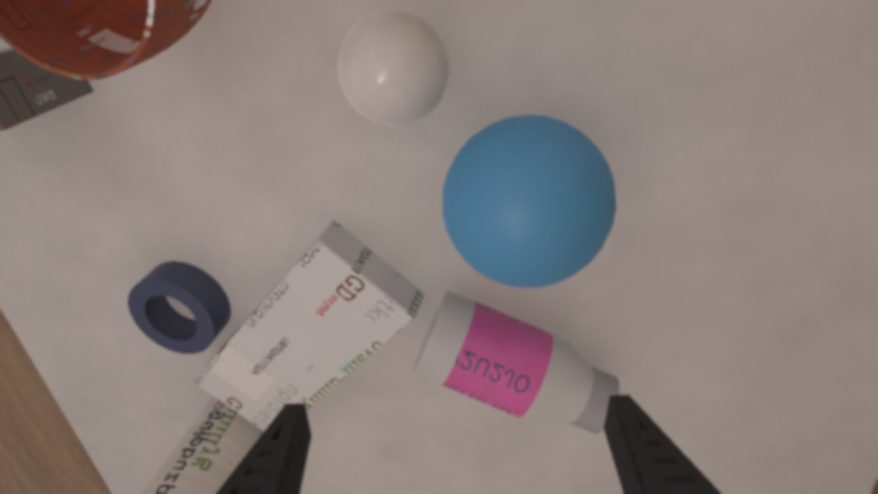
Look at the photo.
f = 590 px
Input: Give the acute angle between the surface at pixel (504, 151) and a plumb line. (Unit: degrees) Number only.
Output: 29
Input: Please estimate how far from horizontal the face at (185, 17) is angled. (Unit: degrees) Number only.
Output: 85
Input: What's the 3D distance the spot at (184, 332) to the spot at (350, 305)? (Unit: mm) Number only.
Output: 118
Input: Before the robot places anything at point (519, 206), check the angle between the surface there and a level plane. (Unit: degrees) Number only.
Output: 23
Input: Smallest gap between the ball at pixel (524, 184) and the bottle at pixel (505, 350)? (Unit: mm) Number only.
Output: 36
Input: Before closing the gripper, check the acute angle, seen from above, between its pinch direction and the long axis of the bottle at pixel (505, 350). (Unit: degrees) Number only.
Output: 21
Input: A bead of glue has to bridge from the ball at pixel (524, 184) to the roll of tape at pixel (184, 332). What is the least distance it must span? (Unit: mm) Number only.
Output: 159
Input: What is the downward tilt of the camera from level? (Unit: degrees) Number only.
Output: 56
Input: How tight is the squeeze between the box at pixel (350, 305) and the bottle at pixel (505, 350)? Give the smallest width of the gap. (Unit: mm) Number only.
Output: 9
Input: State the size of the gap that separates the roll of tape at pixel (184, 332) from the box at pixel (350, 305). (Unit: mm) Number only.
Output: 6
